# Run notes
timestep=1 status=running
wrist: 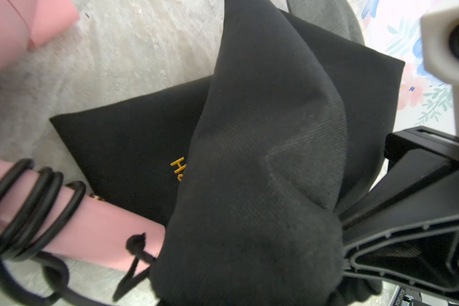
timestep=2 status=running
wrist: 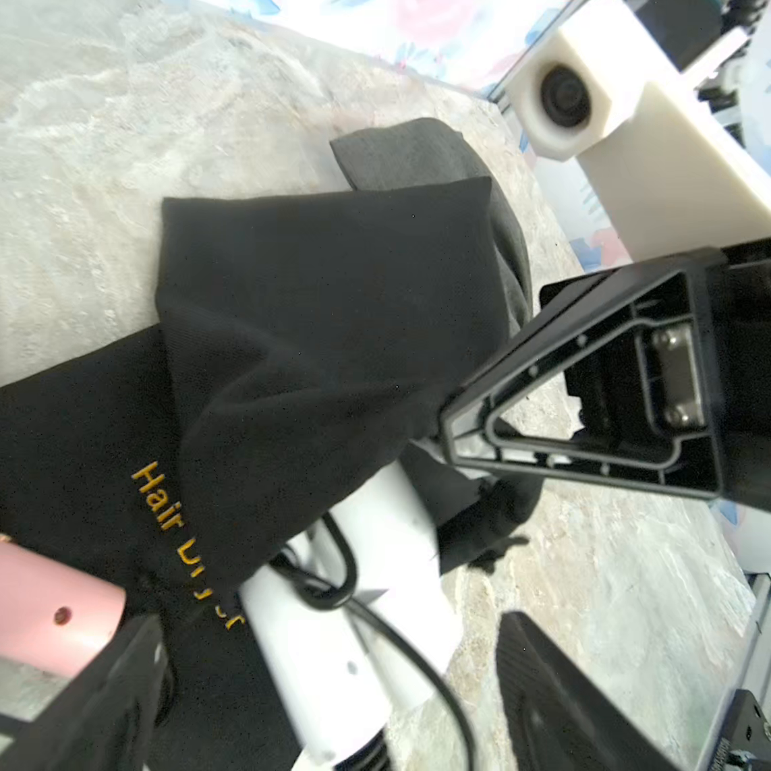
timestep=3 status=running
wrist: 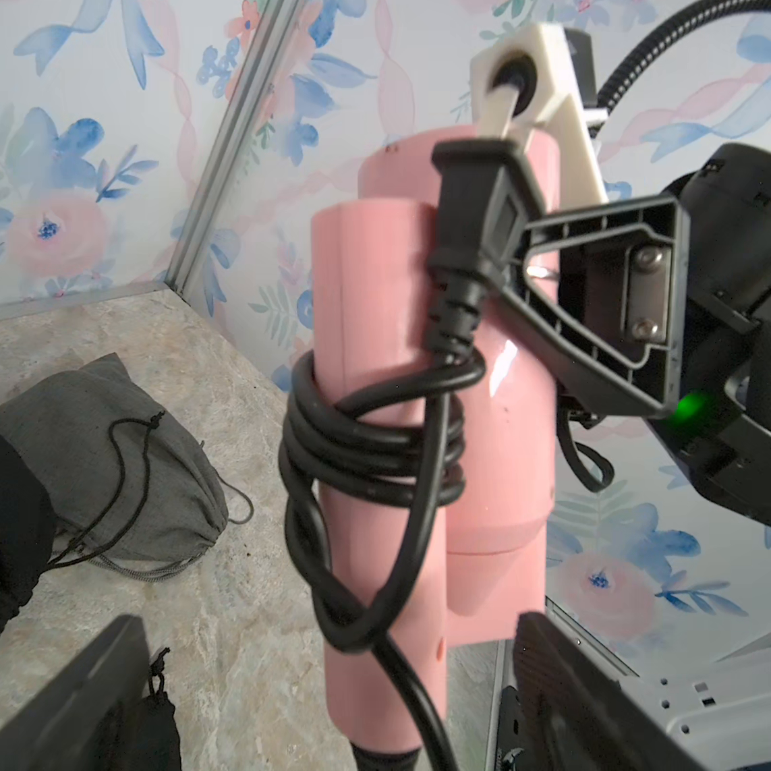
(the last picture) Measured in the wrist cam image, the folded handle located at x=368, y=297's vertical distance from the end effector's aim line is 5.7 cm up.
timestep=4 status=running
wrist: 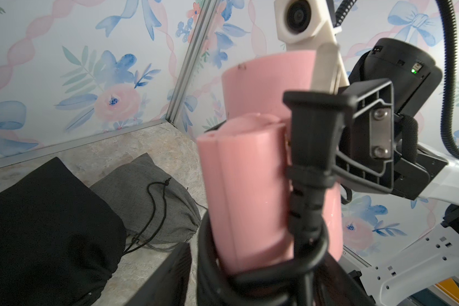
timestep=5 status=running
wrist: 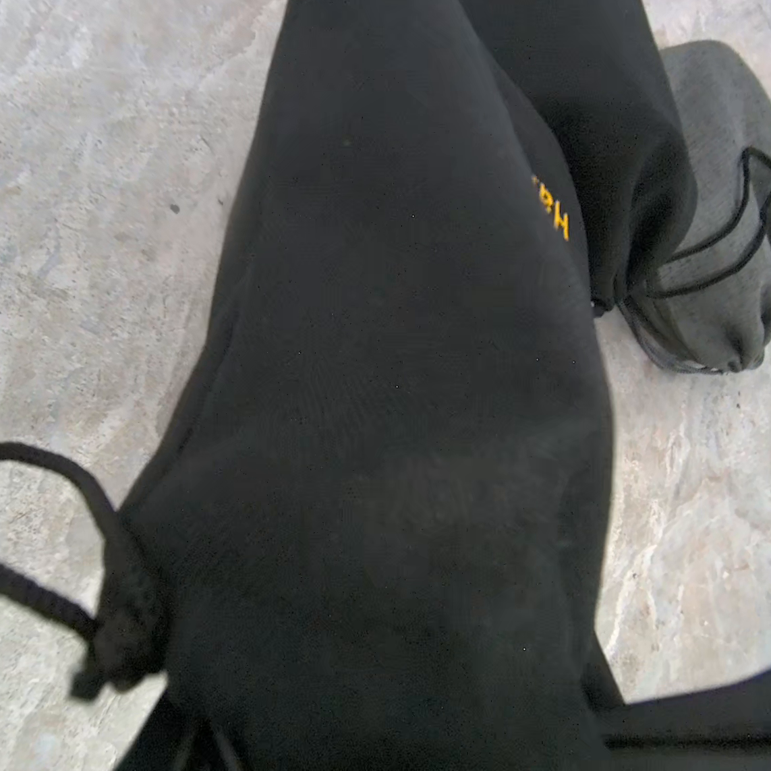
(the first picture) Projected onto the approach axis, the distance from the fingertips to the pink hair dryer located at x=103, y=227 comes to 1.9 cm.
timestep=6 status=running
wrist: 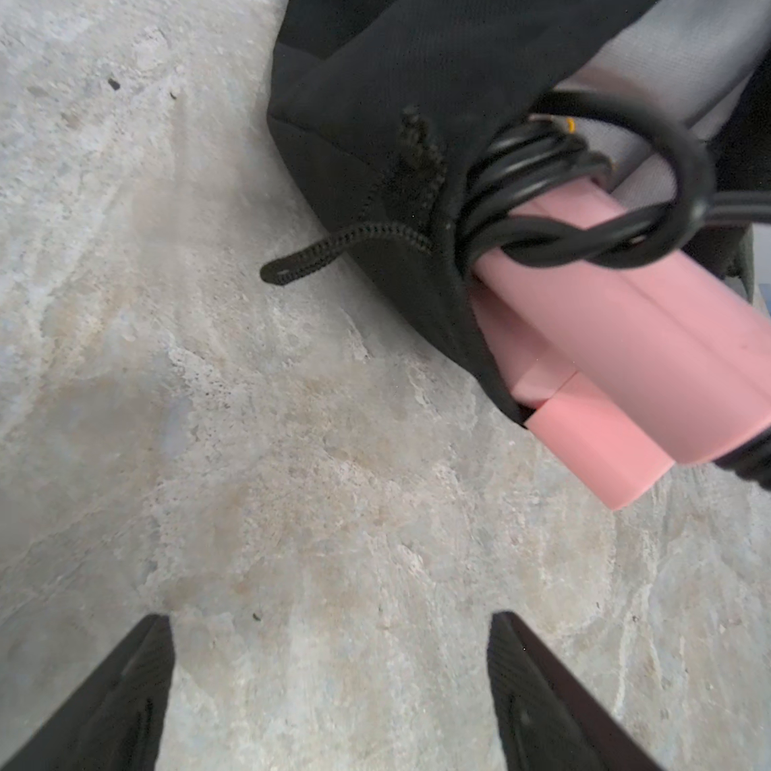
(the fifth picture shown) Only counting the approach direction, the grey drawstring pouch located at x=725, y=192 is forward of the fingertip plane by 25.1 cm.
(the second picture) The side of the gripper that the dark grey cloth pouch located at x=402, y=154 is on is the right.
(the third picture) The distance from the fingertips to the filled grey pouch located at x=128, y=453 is 37.3 cm.
